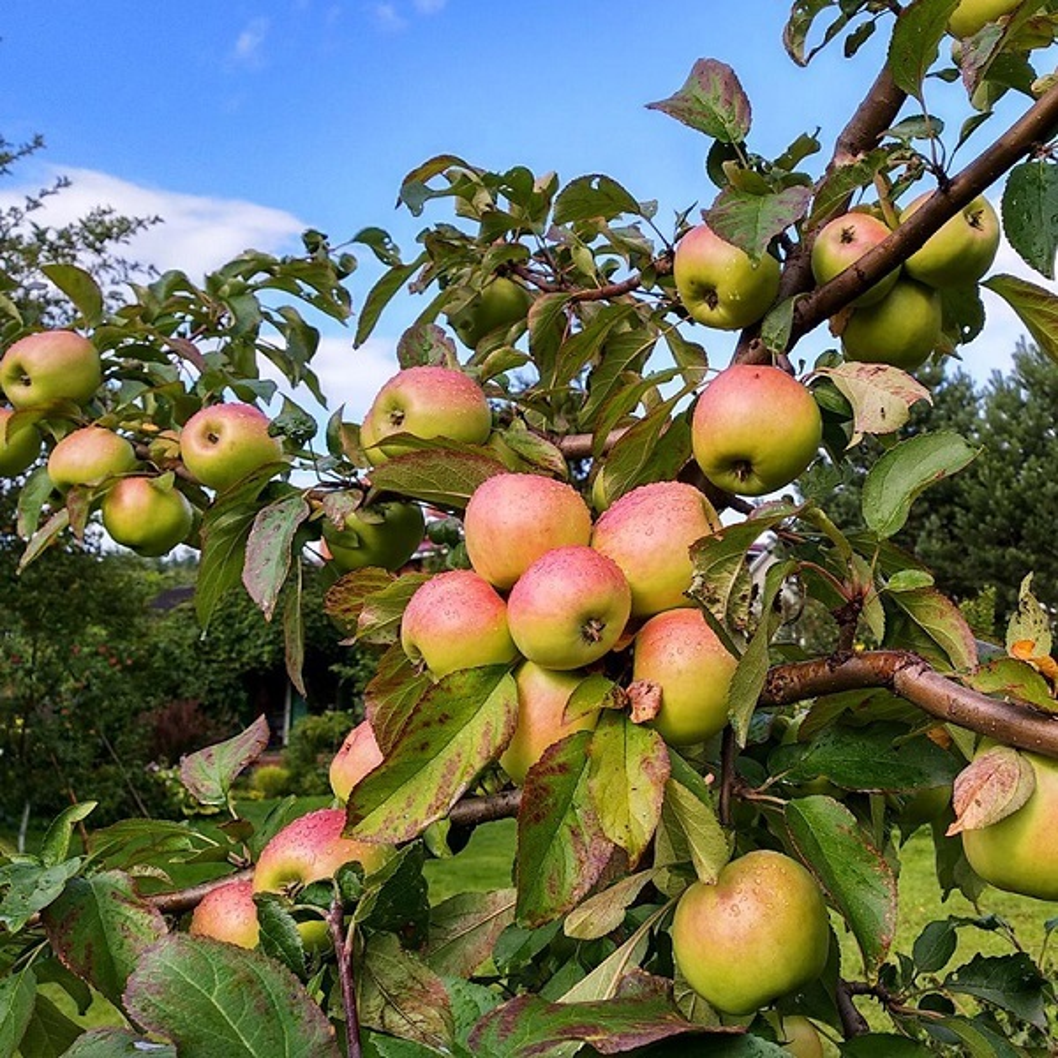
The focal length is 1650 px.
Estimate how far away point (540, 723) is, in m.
0.81
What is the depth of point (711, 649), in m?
0.79
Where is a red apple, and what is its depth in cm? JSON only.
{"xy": [521, 524], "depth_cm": 83.0}
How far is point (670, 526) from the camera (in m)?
0.83
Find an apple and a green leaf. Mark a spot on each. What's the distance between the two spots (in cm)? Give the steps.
Apple: pixel (752, 933), depth ≈ 78.3 cm
Green leaf: pixel (558, 833), depth ≈ 77.5 cm
Gap across the image ≈ 10.5 cm
Depth gap = 78.3 − 77.5 = 0.8 cm
Straight-line distance = √(gap across the image² + depth gap²) = √(10.5² + 0.8²) = 10.5 cm
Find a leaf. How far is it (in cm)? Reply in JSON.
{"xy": [226, 1002], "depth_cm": 71.8}
